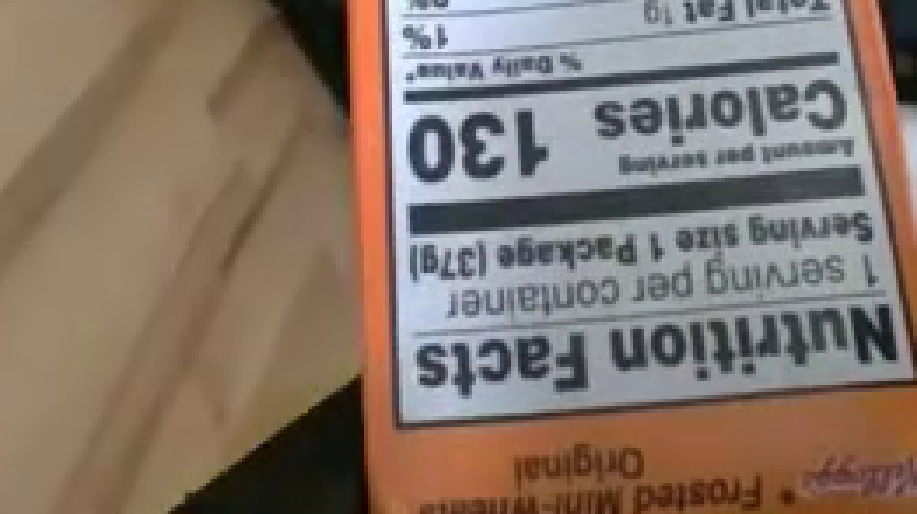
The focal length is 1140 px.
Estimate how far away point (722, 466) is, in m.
0.074
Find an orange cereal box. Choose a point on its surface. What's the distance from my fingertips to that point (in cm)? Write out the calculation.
Where the fingertips would meet: pixel (619, 411), depth ≈ 11.0 cm
Orange cereal box: pixel (614, 99), depth ≈ 8.4 cm
Ahead = object depth - fingertip depth = 8.4 - 11.0 = -2.6 cm
Right of the fingertips ≈ -0.3 cm
Down from the fingertips ≈ -2.7 cm
Total distance = sqrt(ahead^2 + right^2 + down^2) = sqrt((-2.6)^2 + (-0.3)^2 + (-2.7)^2) = 3.8 cm
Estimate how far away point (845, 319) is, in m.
0.077
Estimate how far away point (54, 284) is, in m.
0.389
